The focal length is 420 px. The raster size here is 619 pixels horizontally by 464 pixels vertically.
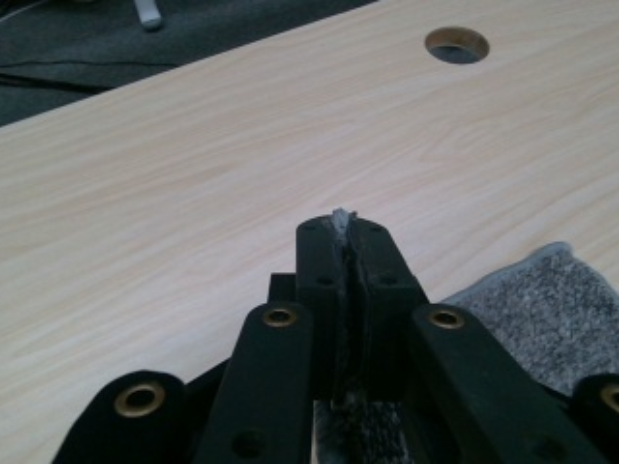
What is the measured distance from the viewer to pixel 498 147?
27.3 cm

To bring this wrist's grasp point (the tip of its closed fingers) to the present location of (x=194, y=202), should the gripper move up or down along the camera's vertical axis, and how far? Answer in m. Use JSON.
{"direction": "up", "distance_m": 0.026}

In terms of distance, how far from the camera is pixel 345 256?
0.10 metres

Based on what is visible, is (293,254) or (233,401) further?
(293,254)

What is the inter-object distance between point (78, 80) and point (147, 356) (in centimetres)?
140.3

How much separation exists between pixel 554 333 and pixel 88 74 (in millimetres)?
1508

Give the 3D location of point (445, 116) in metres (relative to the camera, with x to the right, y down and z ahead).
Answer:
(0.094, -0.079, 0.290)

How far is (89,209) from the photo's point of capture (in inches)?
10.05

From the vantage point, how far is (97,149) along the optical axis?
282 millimetres

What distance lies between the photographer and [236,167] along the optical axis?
271 millimetres

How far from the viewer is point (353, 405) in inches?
3.34

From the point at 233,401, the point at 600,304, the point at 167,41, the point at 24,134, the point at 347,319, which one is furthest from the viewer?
the point at 167,41

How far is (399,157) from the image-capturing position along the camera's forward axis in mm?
271

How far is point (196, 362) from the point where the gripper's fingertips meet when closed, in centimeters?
12.4

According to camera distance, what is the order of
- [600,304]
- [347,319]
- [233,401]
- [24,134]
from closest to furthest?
[233,401] < [347,319] < [600,304] < [24,134]

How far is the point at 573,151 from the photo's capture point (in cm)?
27.0

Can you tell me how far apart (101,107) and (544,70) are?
1.081 ft

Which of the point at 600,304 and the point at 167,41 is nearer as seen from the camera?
the point at 600,304

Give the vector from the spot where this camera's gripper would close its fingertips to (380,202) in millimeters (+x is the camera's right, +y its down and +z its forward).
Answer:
(34, -25, 139)

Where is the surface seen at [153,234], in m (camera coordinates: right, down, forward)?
(-0.091, 0.002, 0.244)

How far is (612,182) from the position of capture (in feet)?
0.84

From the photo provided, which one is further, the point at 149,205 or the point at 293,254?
the point at 149,205

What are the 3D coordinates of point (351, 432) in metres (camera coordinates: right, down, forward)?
(0.008, 0.041, 0.085)

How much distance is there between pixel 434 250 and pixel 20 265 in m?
0.23

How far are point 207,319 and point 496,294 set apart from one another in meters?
0.15

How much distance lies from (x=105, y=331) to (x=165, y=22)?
1551 millimetres

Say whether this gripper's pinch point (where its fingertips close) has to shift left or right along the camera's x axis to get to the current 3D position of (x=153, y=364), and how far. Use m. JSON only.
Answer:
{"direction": "left", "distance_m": 0.084}
